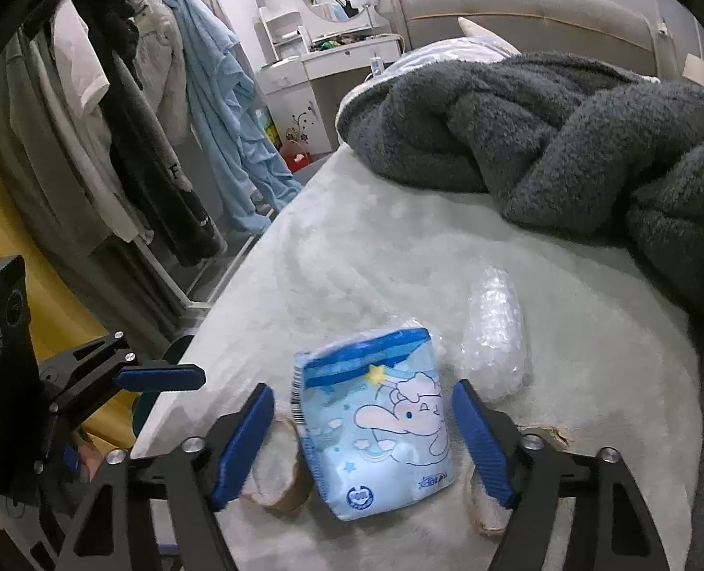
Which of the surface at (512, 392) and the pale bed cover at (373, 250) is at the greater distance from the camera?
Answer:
the pale bed cover at (373, 250)
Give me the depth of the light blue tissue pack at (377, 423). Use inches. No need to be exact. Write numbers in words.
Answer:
four inches
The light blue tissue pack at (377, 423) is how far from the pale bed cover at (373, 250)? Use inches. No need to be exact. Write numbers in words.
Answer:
six inches
